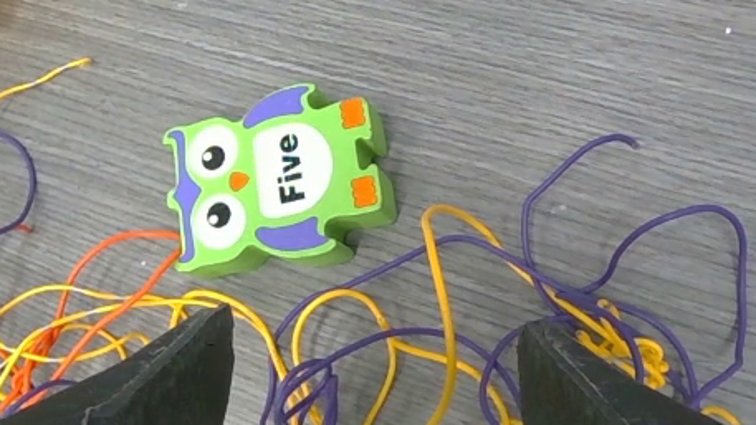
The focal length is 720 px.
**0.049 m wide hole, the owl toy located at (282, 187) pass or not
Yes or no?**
no

